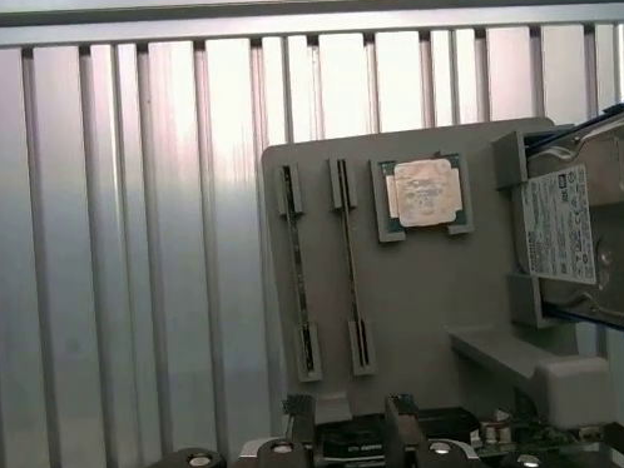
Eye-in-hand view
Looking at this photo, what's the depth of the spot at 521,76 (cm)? 35.8 cm
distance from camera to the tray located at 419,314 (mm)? 342 mm
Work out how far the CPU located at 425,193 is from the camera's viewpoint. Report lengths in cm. 33.2 cm
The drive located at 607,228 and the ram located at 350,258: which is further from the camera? The ram
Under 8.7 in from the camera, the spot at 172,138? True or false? False
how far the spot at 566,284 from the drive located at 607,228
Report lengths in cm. 5.4 cm
